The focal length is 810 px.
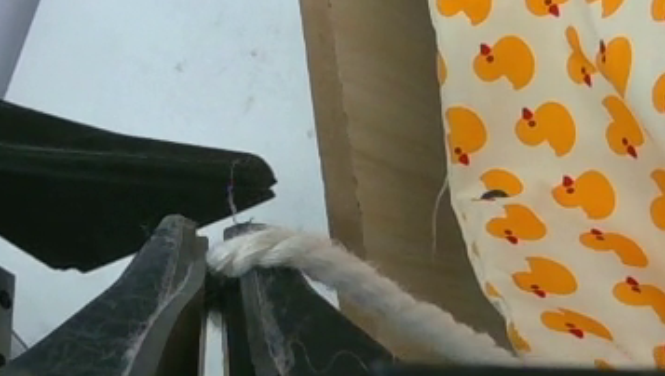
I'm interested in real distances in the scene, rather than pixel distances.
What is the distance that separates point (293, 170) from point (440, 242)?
21.7 centimetres

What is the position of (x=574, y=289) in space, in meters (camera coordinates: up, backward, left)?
(-0.026, -0.220, -0.061)

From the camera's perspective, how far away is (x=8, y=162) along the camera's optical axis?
0.629 ft

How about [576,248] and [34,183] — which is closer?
[34,183]

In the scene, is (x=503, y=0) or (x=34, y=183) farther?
(x=503, y=0)

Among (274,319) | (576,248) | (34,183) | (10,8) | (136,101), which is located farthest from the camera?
(10,8)

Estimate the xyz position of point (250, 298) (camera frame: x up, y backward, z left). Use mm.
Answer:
(-14, -104, 11)

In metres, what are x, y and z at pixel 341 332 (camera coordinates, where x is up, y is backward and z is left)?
(-0.016, -0.092, -0.001)

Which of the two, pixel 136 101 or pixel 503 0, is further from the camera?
pixel 136 101

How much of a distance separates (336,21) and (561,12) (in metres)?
0.07

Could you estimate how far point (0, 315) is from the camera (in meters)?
0.23

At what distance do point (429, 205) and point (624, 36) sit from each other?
87mm

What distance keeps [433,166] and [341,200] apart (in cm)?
3.7

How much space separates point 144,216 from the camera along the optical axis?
0.22 meters

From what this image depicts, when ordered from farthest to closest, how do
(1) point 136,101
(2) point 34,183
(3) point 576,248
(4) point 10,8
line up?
1. (4) point 10,8
2. (1) point 136,101
3. (3) point 576,248
4. (2) point 34,183

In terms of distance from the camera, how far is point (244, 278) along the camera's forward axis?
0.12m

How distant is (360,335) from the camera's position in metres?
0.09

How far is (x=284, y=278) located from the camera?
4.32 inches

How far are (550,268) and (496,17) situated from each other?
0.232ft

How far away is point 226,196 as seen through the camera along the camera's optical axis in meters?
0.22

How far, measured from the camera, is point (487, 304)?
10.22 inches

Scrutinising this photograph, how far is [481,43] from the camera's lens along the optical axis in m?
0.23

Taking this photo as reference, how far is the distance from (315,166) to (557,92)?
237 millimetres
